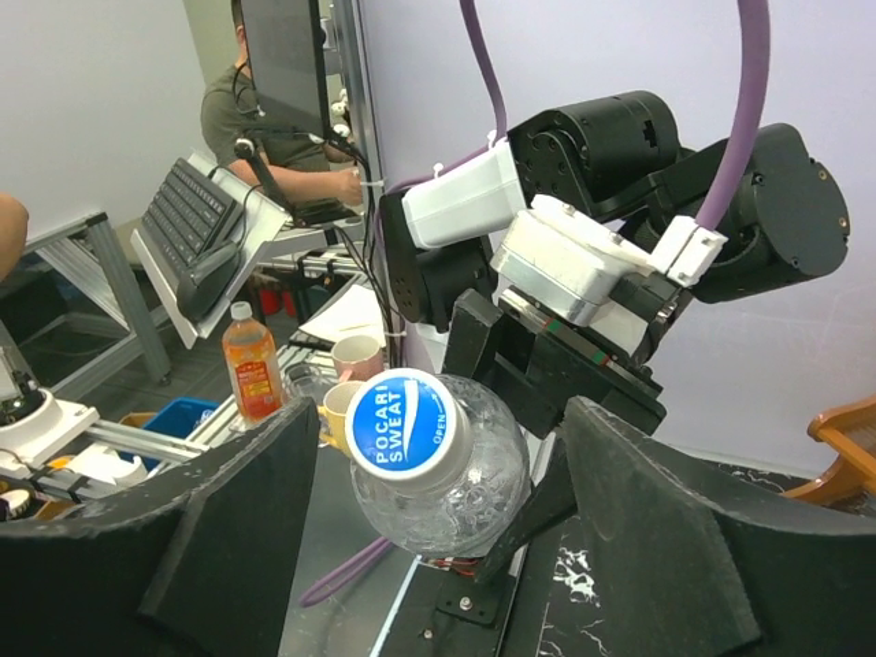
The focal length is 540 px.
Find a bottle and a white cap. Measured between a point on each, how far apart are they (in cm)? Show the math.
Bottle: at (248, 341), depth ≈ 85.7 cm
White cap: at (408, 431), depth ≈ 13.2 cm
Gap across the image ≈ 30.4 cm
Depth gap = 85.7 - 13.2 = 72.5 cm
Distance = √(gap across the image² + depth gap²) = √(30.4² + 72.5²) = 78.6 cm
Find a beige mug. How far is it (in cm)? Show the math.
Pixel: (357, 356)
Edge pixels: (334, 365), (383, 351)
Span in the image = √((383 - 334)² + (365 - 351)²) = 51 px
Physical span ≈ 8.2 cm
Depth = focal length · physical span / span in the image = 540 · 8.2 / 51 = 86.8 cm
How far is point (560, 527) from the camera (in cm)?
71.1
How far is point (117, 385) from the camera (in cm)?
237.7
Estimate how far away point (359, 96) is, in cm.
72.7
